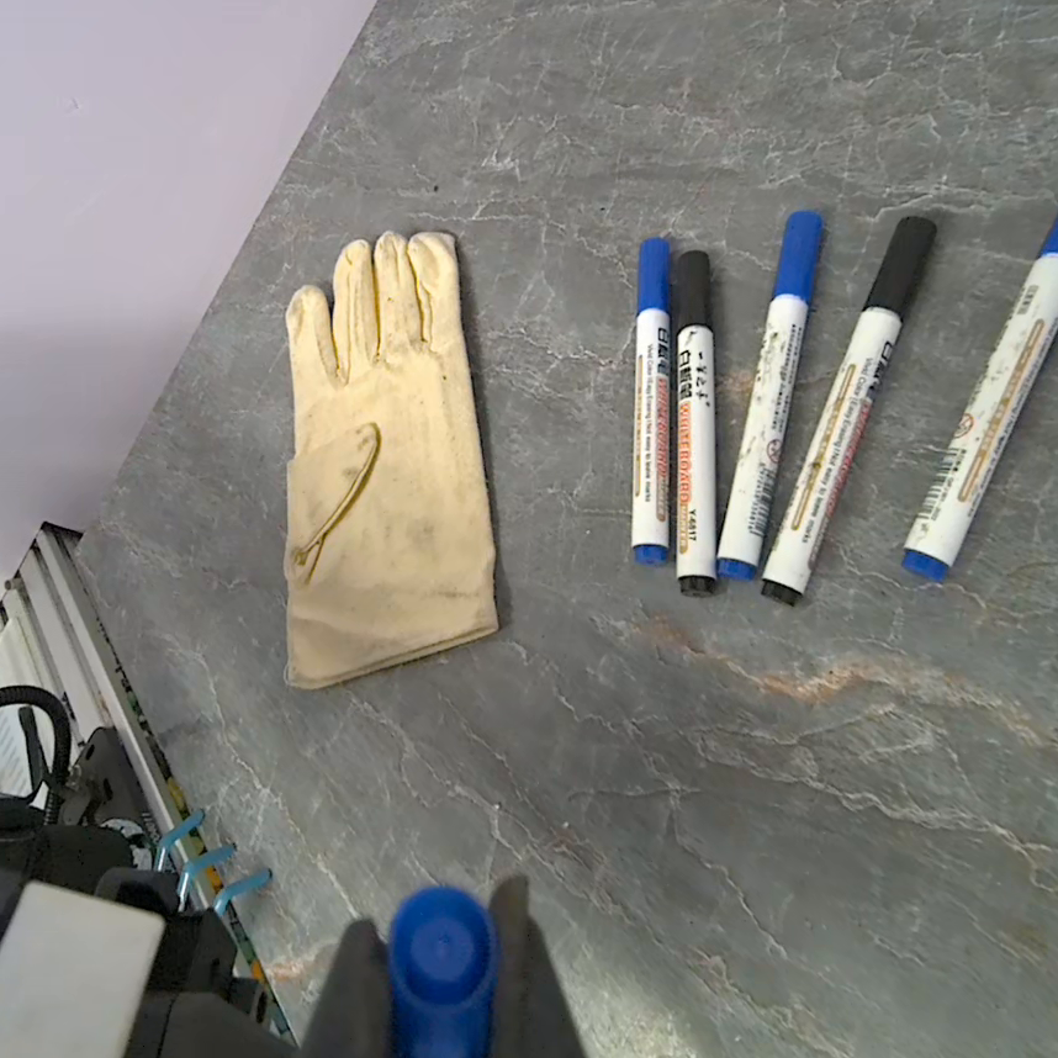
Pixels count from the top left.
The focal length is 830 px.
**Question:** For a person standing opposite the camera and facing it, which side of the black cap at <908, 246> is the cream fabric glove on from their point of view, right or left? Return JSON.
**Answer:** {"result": "right"}

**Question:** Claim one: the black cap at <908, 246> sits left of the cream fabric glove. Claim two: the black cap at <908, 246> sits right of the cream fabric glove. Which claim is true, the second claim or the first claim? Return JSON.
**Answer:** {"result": "the second claim"}

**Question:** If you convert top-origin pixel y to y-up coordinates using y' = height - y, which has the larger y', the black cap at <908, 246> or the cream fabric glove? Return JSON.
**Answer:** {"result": "the black cap"}

